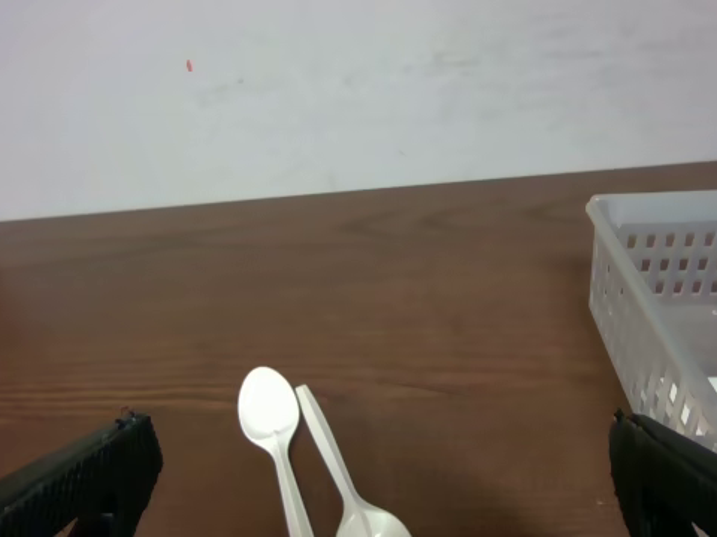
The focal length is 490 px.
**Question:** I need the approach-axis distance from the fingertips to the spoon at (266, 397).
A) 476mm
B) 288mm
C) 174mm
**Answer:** C

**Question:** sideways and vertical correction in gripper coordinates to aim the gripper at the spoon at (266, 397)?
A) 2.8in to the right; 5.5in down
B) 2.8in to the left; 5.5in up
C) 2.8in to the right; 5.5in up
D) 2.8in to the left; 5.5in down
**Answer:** D

